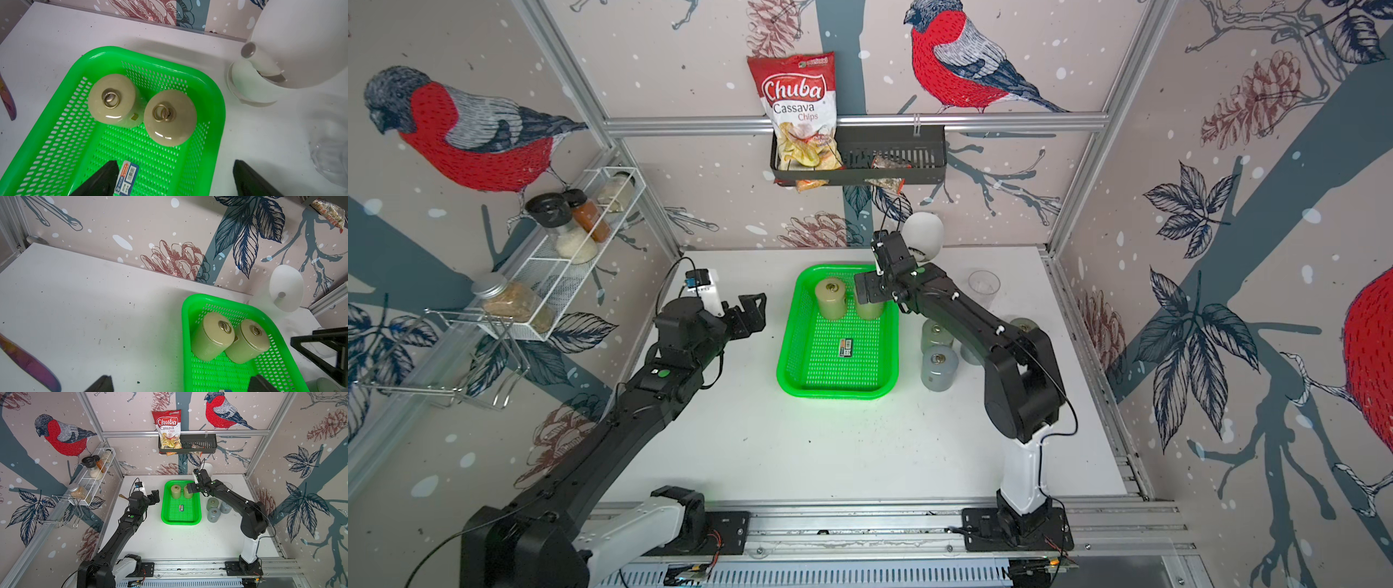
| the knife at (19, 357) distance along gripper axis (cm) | 11.8 |
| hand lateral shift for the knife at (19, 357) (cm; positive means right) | -27.7 |
